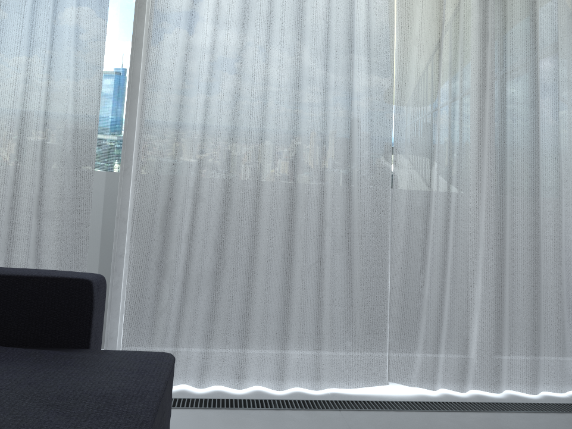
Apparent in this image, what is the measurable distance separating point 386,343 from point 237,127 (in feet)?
3.71

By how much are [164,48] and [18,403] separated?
1.59m

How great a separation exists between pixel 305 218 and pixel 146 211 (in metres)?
0.68

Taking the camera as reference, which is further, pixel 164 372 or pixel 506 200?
pixel 506 200

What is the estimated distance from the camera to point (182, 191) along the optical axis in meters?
2.25

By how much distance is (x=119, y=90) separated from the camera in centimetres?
236

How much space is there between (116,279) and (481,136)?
68.6 inches

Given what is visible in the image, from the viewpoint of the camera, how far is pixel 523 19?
2.43m

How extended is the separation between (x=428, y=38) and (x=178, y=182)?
132cm

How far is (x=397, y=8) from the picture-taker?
2.37 metres

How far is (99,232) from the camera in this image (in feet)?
7.69

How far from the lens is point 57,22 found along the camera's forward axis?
2190 millimetres

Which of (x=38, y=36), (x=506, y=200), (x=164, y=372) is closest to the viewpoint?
(x=164, y=372)

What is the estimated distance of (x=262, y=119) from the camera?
2267 millimetres

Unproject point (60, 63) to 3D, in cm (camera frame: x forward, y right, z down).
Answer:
(223, -98, -65)

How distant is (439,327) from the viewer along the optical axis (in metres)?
2.34

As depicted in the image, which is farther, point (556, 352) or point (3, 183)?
point (556, 352)

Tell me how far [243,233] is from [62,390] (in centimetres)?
118

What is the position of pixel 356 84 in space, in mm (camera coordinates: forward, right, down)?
(2361, 325, -596)

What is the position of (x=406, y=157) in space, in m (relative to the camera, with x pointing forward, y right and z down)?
(2.38, 0.55, -0.26)

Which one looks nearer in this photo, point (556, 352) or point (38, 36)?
point (38, 36)

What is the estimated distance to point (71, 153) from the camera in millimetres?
2234

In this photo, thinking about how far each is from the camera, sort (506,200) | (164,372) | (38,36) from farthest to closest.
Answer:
(506,200) → (38,36) → (164,372)
